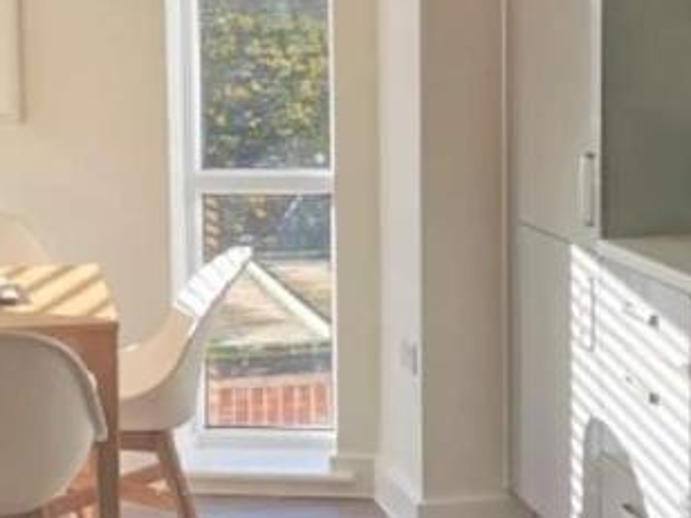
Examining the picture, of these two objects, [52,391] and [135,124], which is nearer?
[52,391]

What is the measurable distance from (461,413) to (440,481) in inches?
7.7

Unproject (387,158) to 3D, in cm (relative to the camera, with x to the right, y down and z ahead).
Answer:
(12, -30, 481)

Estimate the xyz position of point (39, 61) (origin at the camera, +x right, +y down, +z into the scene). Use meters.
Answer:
(-0.96, -0.62, 5.07)

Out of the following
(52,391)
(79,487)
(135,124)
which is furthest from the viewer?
(135,124)

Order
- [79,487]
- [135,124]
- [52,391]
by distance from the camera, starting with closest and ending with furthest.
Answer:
1. [52,391]
2. [79,487]
3. [135,124]

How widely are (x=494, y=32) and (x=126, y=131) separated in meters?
1.30

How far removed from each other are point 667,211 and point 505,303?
693 mm

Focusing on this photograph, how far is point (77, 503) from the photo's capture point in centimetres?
404

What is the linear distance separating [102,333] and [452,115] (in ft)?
4.02

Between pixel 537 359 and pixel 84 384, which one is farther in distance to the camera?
pixel 537 359

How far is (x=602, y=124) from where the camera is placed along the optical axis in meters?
3.87

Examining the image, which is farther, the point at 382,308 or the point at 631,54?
the point at 382,308

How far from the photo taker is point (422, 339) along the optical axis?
4510 millimetres

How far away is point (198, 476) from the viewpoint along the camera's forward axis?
5097 millimetres

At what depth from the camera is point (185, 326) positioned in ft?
14.3

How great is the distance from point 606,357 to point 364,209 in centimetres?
132

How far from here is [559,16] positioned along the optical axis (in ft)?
13.3

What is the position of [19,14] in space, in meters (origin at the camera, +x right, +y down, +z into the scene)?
(-1.02, -0.76, 5.03)

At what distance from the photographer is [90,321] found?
3.75 meters

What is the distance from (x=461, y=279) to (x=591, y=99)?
782 millimetres

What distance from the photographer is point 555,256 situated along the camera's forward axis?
4.15 meters

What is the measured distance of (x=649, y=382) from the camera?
3572 mm
